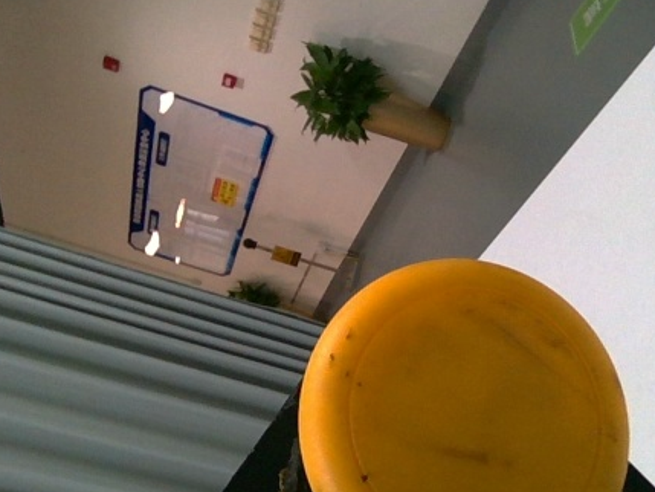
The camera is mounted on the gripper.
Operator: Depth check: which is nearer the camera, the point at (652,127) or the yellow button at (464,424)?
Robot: yellow button at (464,424)
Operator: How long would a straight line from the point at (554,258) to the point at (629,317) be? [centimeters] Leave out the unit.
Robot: 14
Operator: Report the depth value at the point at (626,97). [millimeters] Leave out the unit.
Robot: 536
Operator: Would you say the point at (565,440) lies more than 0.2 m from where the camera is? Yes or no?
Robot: No.
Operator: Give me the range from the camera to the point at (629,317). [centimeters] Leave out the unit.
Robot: 44
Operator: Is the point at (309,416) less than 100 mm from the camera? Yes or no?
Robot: Yes.
